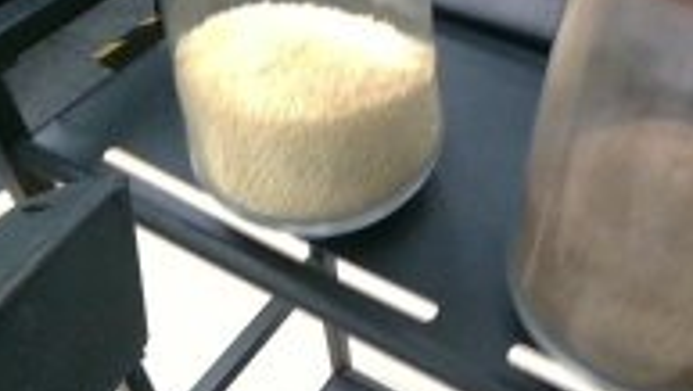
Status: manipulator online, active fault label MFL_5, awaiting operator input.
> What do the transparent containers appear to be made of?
They appear to be made of glass or clear plastic.
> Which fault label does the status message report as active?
MFL_5
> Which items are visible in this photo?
Two clear containers of granular material, a black shelf
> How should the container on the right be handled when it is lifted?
Gently, upright, with a secure grip
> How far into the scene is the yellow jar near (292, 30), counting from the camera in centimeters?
Around 17.2 centimetres
